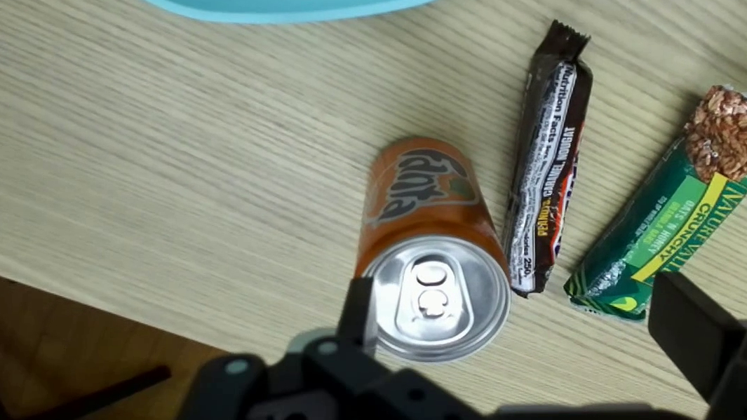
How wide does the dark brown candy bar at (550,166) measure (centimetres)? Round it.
3 cm.
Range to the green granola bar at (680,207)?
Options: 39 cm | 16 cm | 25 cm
25 cm
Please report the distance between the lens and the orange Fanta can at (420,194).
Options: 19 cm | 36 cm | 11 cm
19 cm
